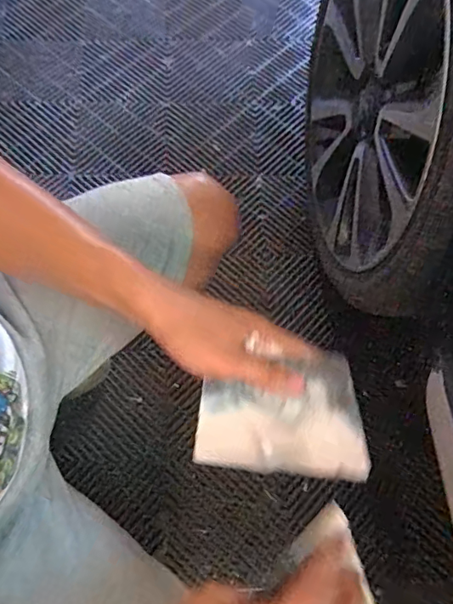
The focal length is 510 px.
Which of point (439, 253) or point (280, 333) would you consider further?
point (439, 253)

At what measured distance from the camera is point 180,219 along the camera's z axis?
61.2 centimetres

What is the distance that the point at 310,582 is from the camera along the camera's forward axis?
1.114ft

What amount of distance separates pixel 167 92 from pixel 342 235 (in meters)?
0.597

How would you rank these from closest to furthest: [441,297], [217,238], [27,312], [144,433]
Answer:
[27,312], [217,238], [441,297], [144,433]

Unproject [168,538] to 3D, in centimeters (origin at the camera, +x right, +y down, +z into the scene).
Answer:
(-9.4, 38.9, 80.3)

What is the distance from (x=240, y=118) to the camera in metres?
1.212

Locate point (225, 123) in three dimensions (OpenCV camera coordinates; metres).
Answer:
(-0.004, -0.406, 1.205)

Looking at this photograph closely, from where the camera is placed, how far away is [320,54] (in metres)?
0.982

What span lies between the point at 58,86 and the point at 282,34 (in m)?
0.561

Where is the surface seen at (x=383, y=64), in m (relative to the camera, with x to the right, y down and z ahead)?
(0.220, -0.332, 0.757)

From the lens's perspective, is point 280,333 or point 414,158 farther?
point 414,158

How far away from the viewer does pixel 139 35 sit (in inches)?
50.66

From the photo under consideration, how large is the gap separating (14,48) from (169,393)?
0.925 m

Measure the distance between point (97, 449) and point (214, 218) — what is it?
47.7 centimetres

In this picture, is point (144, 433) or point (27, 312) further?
point (144, 433)

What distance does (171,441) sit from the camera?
881 millimetres

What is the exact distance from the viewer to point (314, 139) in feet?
3.443

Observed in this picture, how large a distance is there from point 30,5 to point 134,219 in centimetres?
103.7

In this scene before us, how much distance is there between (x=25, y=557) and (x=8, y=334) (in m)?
0.223

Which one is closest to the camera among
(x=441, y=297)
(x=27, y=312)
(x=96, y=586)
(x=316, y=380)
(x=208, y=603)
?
(x=208, y=603)

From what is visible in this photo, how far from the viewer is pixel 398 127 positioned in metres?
0.729

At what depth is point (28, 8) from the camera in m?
1.312
